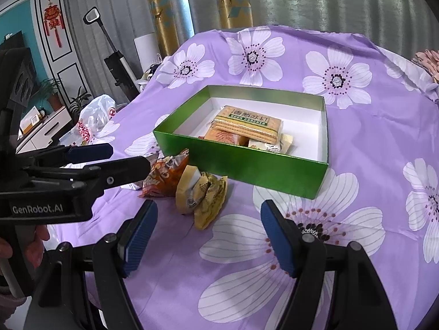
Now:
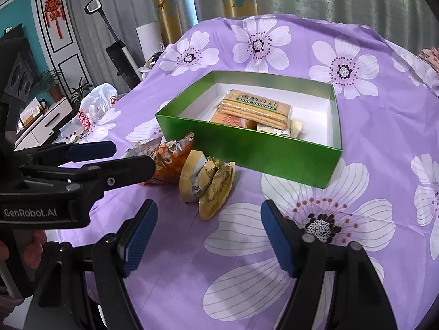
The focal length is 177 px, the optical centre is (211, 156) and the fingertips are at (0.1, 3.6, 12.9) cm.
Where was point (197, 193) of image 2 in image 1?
[192, 206]
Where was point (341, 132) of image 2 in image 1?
[328, 145]
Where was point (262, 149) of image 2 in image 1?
[253, 164]
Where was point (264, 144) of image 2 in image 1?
[255, 160]
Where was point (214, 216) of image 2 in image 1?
[208, 226]
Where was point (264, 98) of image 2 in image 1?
[256, 114]
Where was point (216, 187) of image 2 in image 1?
[209, 200]
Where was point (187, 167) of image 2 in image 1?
[183, 181]
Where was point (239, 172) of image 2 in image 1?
[232, 186]
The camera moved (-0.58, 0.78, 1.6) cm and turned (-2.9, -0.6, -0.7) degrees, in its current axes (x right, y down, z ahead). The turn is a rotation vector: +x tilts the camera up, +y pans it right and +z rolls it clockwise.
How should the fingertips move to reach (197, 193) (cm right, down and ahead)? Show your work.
In image 1: (192, 206)
Lens distortion: small
Without the rotation = (192, 206) rotated by (2.9, 0.6, 0.7) degrees = (194, 196)
Parallax in x = 194 - 197 = -3 px, too small to triangulate
Depth by eye ~ 19.9 cm
Right of the camera = (x - centre x) * depth / focal length = (197 - 211) * 19.9 / 177 = -1.6 cm
Down from the camera = (y - centre y) * depth / focal length = (193 - 156) * 19.9 / 177 = 4.2 cm
Offset = (right, down, depth) - fingertips = (-1.6, 4.2, 19.9) - (0.1, 3.6, 12.9) = (-1.7, 0.6, 7.0) cm
Would closing now pinch that exact spot? no
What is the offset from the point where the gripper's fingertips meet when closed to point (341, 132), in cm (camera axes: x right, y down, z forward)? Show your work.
In image 1: (328, 145)
Lens distortion: too large to triangulate
Depth by eye ~ 16.7 cm
Right of the camera ~ 15.4 cm
Down from the camera ~ -2.9 cm
Offset = (right, down, depth) - fingertips = (15.4, -2.9, 16.7) - (0.1, 3.6, 12.9) = (15.3, -6.5, 3.8) cm
Would closing now pinch that exact spot? no
